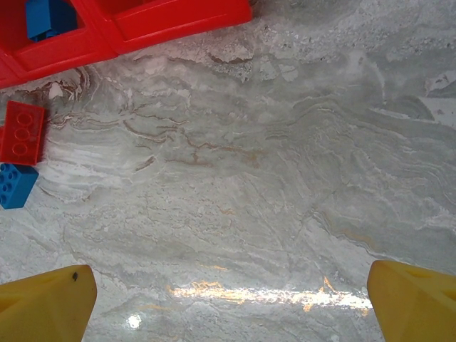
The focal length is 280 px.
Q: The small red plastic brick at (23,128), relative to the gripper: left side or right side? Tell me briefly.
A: Pretty sure it's left.
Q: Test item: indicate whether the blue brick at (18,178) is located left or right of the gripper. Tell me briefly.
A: Looks like left.
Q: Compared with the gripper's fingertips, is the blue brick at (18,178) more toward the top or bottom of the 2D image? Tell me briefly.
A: The blue brick at (18,178) is nearer the top of the 2D image than the gripper's fingertips.
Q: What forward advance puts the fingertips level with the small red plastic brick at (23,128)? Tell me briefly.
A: Approximately 21.2 cm.
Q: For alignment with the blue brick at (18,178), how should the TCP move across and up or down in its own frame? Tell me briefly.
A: You'd move 22.6 cm left and 6.1 cm down.
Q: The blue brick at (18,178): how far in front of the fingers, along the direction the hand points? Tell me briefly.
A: Roughly 19.5 cm ahead of the tips.
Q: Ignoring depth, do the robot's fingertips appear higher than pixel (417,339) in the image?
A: Yes.
